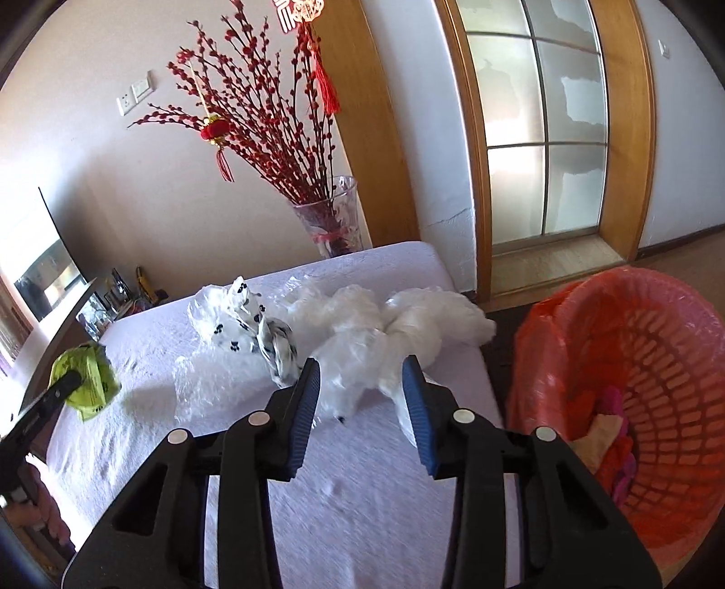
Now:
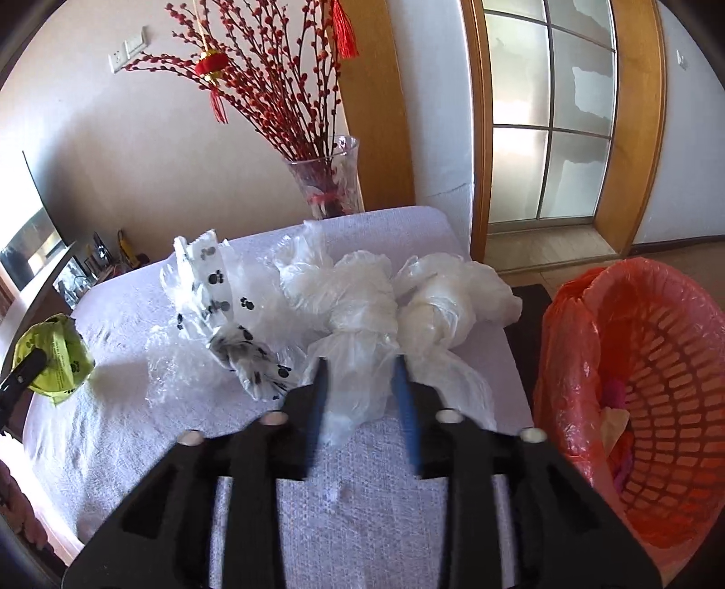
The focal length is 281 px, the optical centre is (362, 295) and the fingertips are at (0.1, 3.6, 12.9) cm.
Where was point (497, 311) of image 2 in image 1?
[467, 334]
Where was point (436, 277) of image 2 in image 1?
[409, 308]
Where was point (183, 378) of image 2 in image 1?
[207, 399]
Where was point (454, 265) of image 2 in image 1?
[423, 297]
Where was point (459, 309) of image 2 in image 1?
[426, 335]
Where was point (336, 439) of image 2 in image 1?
[331, 443]
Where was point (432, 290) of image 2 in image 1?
[405, 320]
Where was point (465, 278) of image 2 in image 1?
[435, 307]
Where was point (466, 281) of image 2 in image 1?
[436, 310]
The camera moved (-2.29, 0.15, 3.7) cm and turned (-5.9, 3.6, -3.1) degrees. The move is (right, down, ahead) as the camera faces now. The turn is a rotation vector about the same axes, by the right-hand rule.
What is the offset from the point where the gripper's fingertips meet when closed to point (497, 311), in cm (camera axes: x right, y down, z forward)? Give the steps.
In image 1: (467, 334)
Lens distortion: too large to triangulate
Depth by eye: about 17.5 cm
Right of the camera: about 9.2 cm
Down from the camera: about 1.1 cm
From the fingertips = (right, down, depth) - fingertips = (9.2, 1.1, 17.5) - (0.1, 3.6, 12.9) = (9.1, -2.5, 4.6) cm
Is that point where the fingertips would close? no
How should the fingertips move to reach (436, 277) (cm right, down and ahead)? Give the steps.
In image 1: (409, 308)
Lens distortion: small
With the camera's turn undone = (409, 308) rotated by (5.9, -3.6, 3.1) degrees = (391, 281)
Disparity in x = 391 - 436 = -45 px
Pixels from centre = 391 - 362 = 29 px
Depth = (focal length * move right - pixels from centre * move ahead) / disparity = (281 * (-2.29) - 29 * 3.7) / (-45) = (-643.49 - 107.3) / (-45) = -750.79 / (-45) = 16.7 cm
Right of the camera: about 4.6 cm
Down from the camera: about -1.1 cm
From the fingertips = (right, down, depth) - fingertips = (4.6, -1.1, 16.7) - (0.1, 3.6, 12.9) = (4.5, -4.7, 3.8) cm
Is that point where the fingertips would close? no
